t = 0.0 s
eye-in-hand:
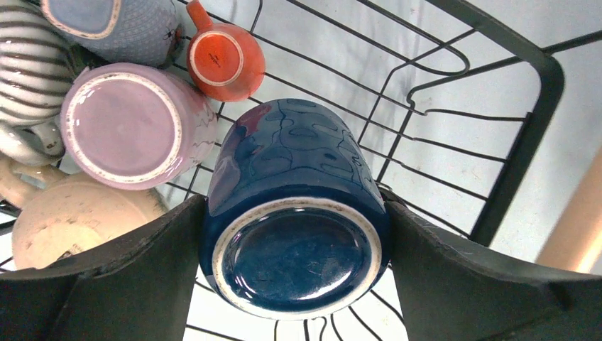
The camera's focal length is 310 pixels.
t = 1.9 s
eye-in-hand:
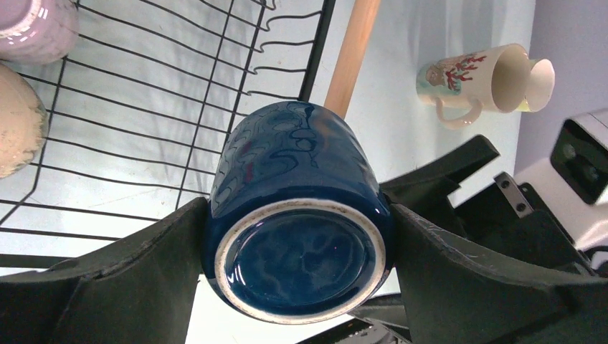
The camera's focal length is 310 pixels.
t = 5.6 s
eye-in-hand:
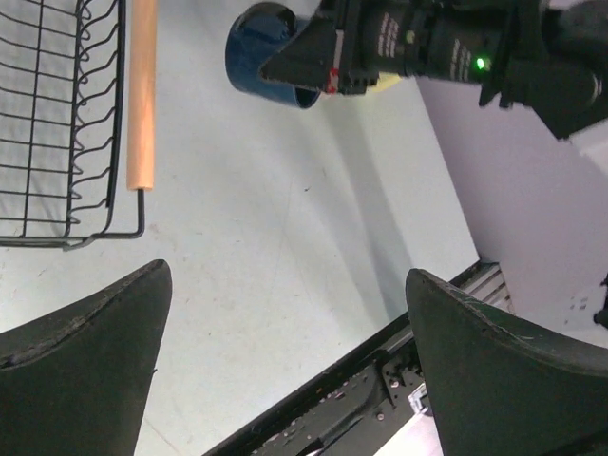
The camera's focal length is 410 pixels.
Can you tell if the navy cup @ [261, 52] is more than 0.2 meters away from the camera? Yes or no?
yes
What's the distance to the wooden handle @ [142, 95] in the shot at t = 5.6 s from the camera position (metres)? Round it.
0.29 meters
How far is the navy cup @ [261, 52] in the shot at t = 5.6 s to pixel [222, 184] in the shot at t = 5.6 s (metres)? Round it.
0.20 meters
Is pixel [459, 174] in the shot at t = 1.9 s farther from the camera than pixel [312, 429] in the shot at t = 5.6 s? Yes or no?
no
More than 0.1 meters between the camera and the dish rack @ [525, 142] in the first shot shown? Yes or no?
yes
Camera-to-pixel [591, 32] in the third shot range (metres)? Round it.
0.25 meters
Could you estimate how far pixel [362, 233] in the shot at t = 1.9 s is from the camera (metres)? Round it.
0.12 meters
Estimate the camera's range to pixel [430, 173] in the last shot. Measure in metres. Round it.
0.81 meters
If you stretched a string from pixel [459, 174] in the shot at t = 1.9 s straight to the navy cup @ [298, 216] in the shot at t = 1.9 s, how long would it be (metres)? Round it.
0.16 meters
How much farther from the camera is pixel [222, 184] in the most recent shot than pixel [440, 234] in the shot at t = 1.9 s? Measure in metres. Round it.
0.44 meters
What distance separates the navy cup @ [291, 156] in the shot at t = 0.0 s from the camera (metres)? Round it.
0.12 meters
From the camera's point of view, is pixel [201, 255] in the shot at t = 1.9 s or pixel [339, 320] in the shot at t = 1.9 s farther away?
pixel [339, 320] in the shot at t = 1.9 s
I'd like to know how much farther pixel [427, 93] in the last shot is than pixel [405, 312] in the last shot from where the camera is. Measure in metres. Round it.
0.14 meters
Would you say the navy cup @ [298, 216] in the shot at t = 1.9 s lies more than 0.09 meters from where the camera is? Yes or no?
yes
